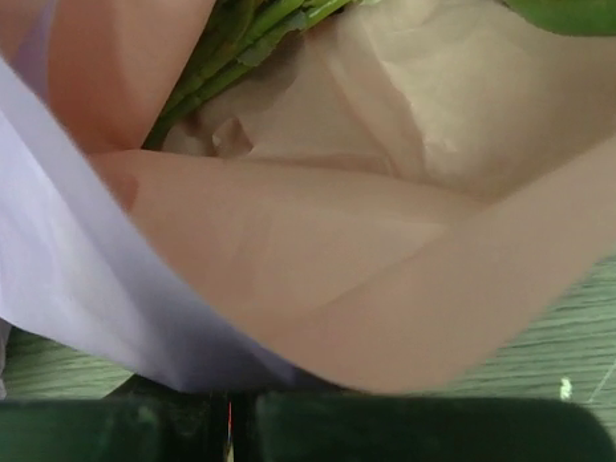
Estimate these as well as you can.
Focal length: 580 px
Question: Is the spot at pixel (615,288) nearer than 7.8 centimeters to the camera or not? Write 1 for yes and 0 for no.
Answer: 0

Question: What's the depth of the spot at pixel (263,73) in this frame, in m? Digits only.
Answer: 0.162

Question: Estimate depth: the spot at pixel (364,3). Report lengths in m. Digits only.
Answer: 0.151

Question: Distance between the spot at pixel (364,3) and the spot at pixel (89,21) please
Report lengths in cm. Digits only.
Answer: 7.1

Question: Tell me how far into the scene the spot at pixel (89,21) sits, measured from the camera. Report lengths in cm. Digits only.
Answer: 11.5

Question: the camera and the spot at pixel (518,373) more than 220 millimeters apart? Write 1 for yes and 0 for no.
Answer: 0

